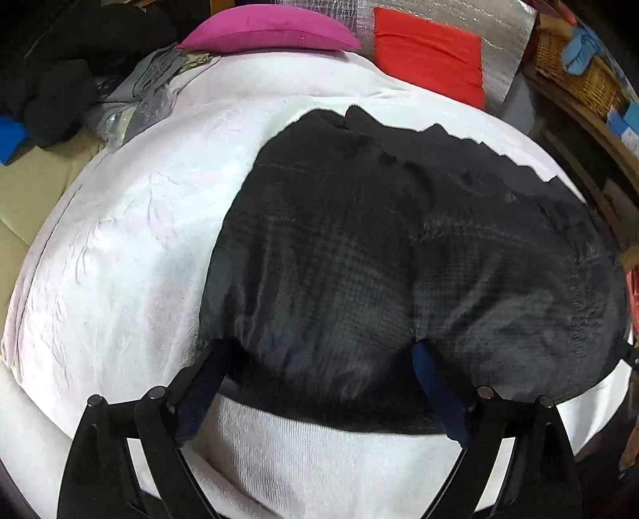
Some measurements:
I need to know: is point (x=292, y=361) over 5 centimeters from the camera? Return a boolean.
true
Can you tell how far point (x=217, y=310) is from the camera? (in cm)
11.2 centimeters
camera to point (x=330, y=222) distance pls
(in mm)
118 millimeters
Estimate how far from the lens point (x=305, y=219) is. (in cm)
11.7 centimeters
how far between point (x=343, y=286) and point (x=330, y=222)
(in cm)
3.2 centimeters
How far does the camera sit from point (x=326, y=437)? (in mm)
131 millimeters
